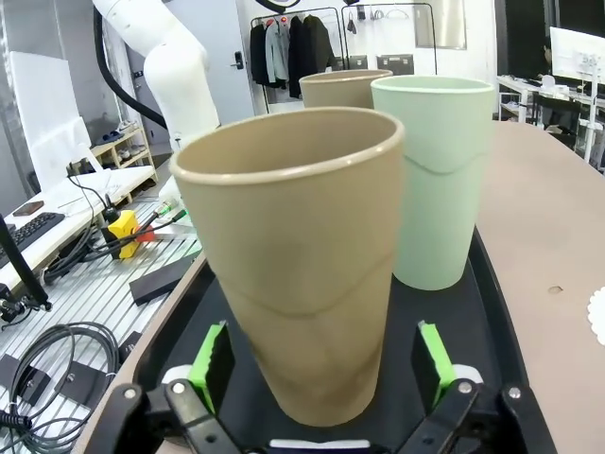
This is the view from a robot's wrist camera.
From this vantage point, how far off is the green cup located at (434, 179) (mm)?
204 mm.

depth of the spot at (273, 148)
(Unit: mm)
162 mm.

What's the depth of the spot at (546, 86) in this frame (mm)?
2062 mm.

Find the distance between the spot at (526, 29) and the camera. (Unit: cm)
294.4 cm.

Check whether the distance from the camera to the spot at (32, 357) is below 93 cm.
Yes.

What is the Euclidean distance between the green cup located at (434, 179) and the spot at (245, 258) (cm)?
15.0 cm.

